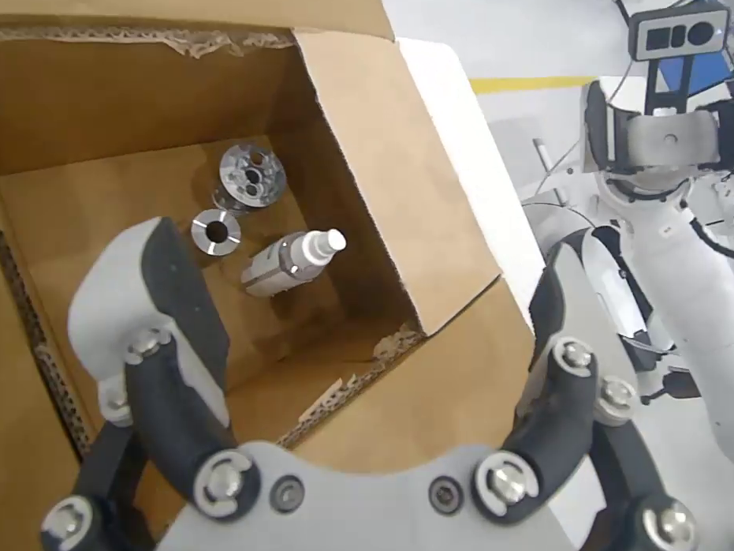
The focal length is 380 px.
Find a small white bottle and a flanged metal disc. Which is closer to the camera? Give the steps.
Small white bottle: at (291, 262), depth ≈ 27.4 cm
Flanged metal disc: at (249, 177), depth ≈ 32.4 cm
Compare the depths: 27.4 < 32.4
Answer: small white bottle
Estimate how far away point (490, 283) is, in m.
0.316
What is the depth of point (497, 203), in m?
0.682
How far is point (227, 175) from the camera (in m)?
0.308
